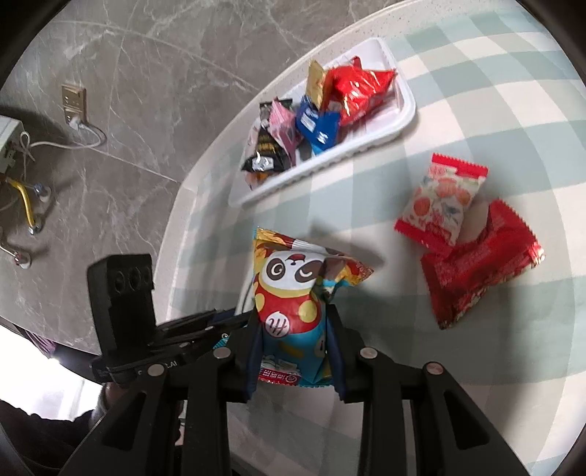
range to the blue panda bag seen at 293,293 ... 4.0 inches
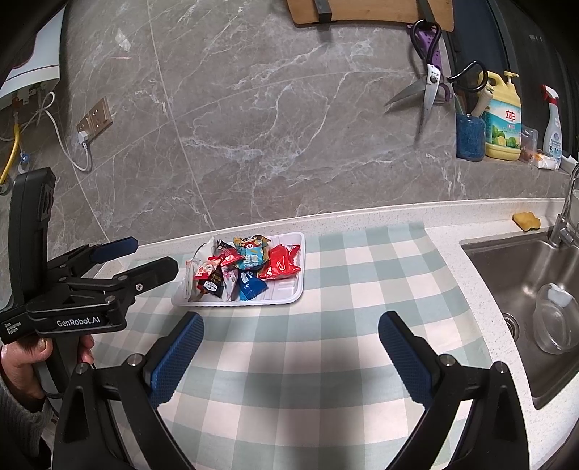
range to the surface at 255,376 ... 10.9 inches
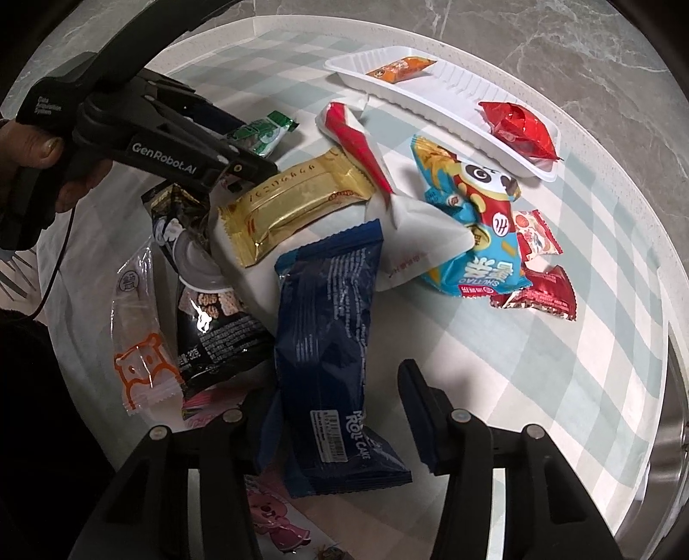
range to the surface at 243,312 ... 4.4 inches
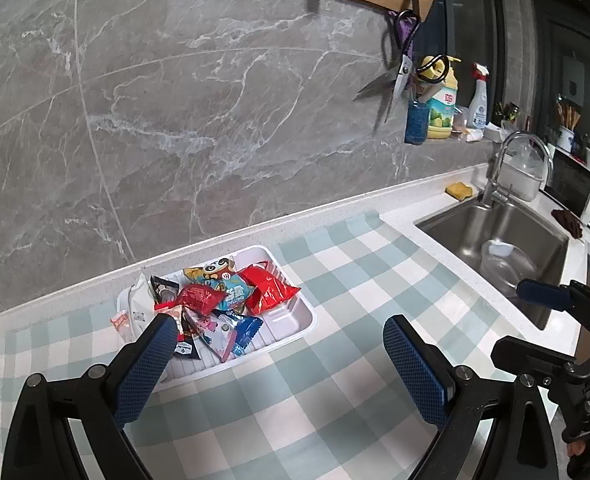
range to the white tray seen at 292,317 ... 16.6 inches
